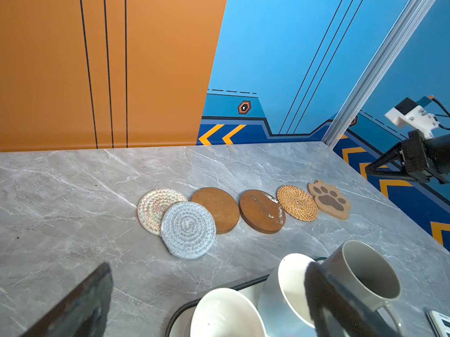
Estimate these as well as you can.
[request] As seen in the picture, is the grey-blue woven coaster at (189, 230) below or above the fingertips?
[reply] Above
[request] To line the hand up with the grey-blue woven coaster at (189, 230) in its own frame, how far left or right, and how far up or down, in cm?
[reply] Left by 3.5 centimetres, down by 20.3 centimetres
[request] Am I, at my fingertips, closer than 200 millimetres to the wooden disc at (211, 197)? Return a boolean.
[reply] False
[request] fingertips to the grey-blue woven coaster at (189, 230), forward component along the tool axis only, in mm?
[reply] Roughly 230 millimetres
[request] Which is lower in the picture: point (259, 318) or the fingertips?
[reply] Point (259, 318)
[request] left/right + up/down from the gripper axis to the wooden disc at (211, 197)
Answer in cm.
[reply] Right by 0.9 centimetres, down by 19.9 centimetres
